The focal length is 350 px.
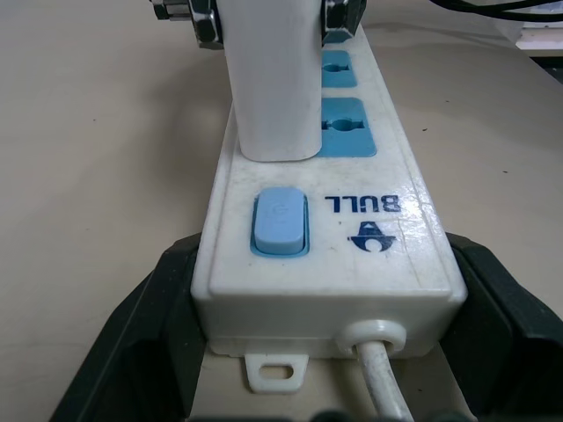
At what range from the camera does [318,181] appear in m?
0.089

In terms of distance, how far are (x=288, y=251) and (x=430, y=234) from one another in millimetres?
32

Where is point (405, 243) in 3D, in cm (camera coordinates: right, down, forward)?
(2.7, 0.7, 7.5)

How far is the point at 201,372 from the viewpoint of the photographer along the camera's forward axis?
0.288 feet

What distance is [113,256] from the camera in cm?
11.4

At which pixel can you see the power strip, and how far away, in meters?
(327, 251), 0.075 meters

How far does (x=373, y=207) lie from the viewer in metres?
0.083

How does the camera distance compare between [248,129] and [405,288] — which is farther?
[248,129]

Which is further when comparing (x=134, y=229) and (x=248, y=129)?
(x=134, y=229)

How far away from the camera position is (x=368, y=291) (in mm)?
68

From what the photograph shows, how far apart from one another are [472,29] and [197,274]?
0.279 metres

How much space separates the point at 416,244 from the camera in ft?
0.246

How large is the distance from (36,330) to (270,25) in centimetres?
10.2

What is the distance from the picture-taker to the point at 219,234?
0.078 m

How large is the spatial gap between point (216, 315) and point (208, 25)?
0.203 ft

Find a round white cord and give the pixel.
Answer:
(379,383)

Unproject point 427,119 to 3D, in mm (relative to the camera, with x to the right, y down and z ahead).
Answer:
(72, -46, 169)

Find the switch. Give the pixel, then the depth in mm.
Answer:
(279, 221), 78 mm

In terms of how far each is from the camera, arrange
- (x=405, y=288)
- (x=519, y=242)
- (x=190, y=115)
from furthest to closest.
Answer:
(x=190, y=115) → (x=519, y=242) → (x=405, y=288)

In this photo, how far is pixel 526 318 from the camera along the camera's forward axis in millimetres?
60
